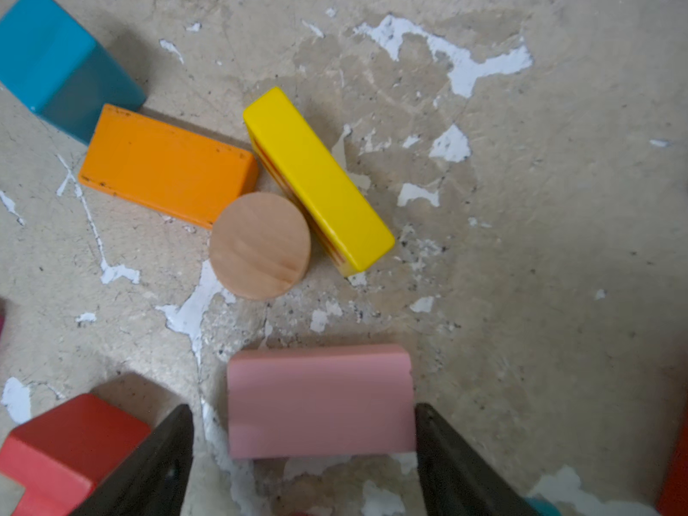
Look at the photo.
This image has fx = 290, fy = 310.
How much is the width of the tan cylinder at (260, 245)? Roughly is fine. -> 30 millimetres.
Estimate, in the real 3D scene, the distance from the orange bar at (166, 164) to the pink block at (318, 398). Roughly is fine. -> 91 millimetres.
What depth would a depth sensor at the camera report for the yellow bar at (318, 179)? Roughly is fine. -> 88 millimetres.
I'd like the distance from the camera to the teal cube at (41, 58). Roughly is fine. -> 91 millimetres.
